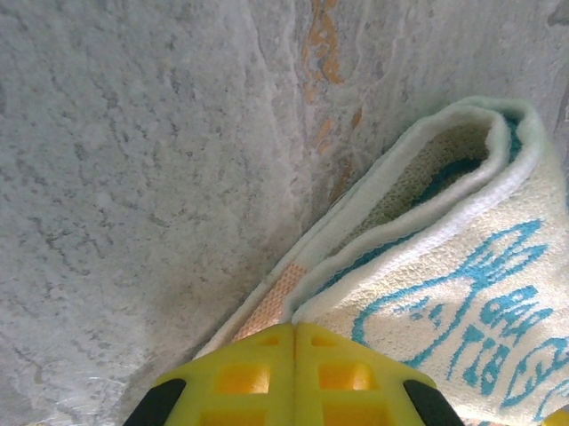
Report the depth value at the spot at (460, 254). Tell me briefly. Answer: The range from the camera to the spot at (460, 254) is 0.095 m.
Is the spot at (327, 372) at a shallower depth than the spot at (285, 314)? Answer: Yes
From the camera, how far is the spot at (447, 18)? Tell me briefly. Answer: Measured from the camera, the spot at (447, 18) is 0.081 m away.
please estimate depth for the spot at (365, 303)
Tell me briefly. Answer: Looking through the camera, the spot at (365, 303) is about 0.094 m away.
